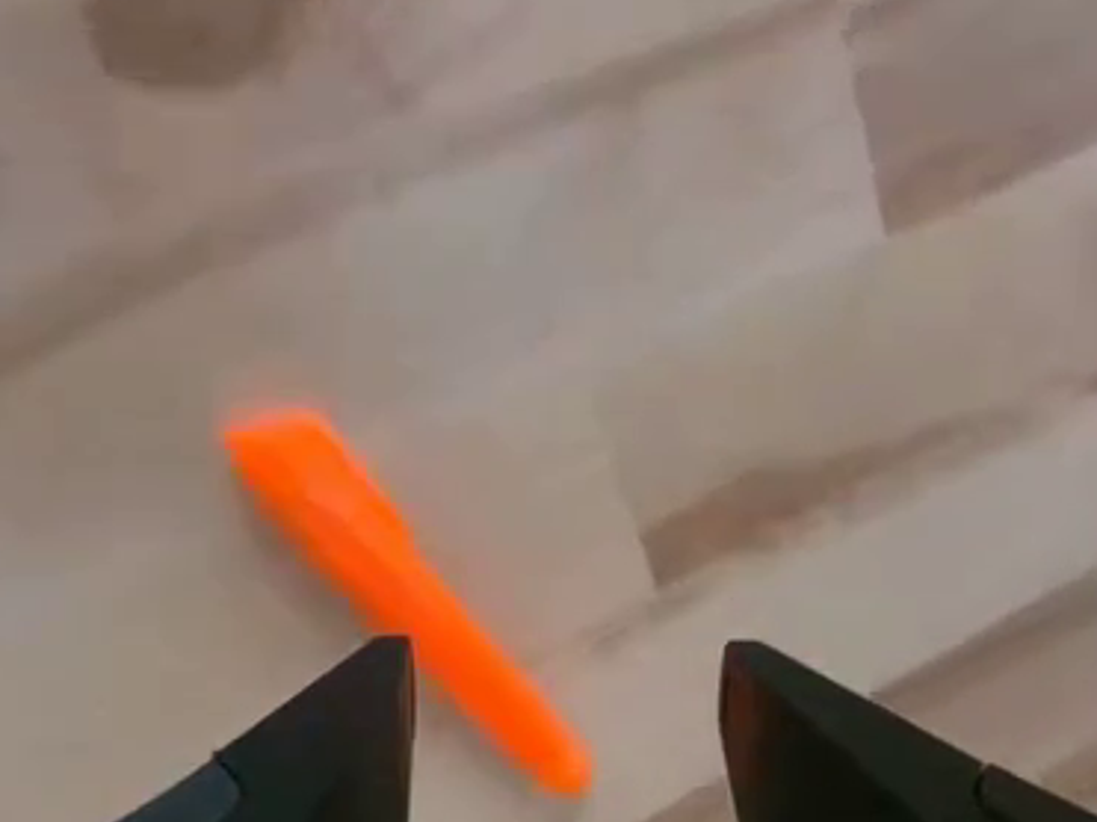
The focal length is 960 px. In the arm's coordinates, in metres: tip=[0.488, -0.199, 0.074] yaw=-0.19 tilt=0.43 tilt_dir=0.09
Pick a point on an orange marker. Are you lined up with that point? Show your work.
Orange marker: pixel (303, 474)
Spot straight below the gripper: (429, 571)
Gap right in the picture ≈ -0.020 m
Gap up in the picture ≈ 0.018 m
Picture right, in the arm's axes = (cos(yaw), sin(yaw)) = (cos(-0.19), sin(-0.19)) = (0.982, -0.189)
Picture up, in the arm's axes = (-sin(yaw), cos(yaw)) = (0.189, 0.982)
Move = gap right * picture right + gap up * picture up = -0.020 * (0.982, -0.189) + 0.018 * (0.189, 0.982) = (-0.016, 0.021) m
New position = tip + move = (0.488, -0.199) + (-0.016, 0.021) = (0.472, -0.178) m
Distance to move = sqrt((-0.016)^2 + 0.021^2) = 0.026 m
Lined up (within 0.02 m)? 0.026 >= 0.02, so no
